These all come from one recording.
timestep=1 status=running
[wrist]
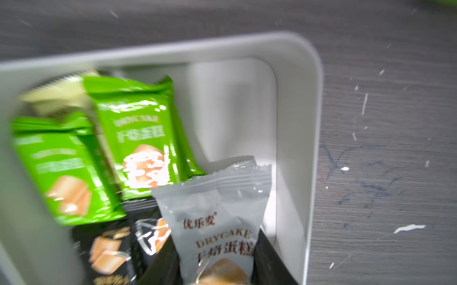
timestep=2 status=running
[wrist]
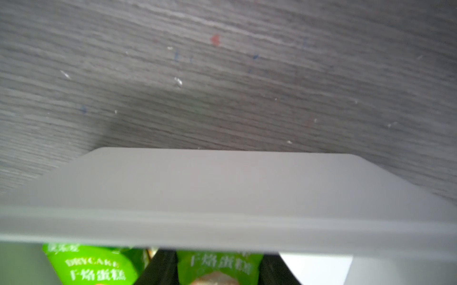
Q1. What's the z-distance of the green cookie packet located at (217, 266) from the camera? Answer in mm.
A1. Around 66 mm.

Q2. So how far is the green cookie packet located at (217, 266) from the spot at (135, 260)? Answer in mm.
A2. I get 39 mm.

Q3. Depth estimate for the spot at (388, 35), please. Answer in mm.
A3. Approximately 74 mm.

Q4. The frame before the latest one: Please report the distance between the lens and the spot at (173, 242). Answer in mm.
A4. Estimated at 74 mm.

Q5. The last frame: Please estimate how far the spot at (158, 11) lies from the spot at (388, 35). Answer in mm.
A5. Around 107 mm, point to point.

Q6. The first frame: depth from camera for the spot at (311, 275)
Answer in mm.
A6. About 187 mm from the camera.

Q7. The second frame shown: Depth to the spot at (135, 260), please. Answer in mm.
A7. The camera is 74 mm from the spot at (135, 260).

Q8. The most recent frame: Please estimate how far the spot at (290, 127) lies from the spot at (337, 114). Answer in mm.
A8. Approximately 25 mm.

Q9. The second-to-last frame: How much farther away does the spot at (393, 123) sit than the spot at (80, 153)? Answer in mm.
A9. 39 mm more distance.

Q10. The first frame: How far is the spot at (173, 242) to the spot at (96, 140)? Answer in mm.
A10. ~82 mm

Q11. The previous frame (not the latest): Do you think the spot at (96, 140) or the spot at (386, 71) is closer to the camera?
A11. It looks like the spot at (96, 140) is nearer.

